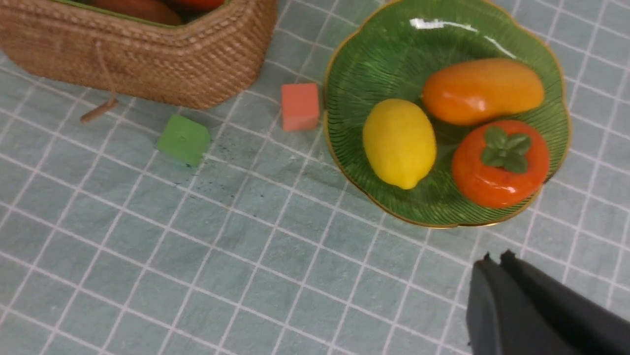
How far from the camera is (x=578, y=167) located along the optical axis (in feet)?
1.490

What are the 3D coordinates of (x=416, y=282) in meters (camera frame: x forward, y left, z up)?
(0.428, -0.088, -0.093)

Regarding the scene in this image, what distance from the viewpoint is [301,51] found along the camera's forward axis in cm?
48.3

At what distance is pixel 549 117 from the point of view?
432 millimetres

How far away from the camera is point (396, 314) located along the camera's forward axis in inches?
16.60

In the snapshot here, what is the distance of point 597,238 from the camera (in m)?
0.439

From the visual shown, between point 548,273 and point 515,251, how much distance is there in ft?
0.119

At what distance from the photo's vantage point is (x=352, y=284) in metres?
0.428

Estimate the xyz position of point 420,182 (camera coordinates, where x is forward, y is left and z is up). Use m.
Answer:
(0.441, -0.095, 0.003)

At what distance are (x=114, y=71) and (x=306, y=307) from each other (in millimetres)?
280

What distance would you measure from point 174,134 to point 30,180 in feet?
0.534

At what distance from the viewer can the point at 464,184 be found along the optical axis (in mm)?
416

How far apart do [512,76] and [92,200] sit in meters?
0.426

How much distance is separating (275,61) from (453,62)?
187 mm

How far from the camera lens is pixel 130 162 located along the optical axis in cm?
45.8

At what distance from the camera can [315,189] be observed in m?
0.450

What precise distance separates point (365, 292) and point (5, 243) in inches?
14.01

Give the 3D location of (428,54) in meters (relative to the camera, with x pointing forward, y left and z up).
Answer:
(0.464, -0.108, 0.135)
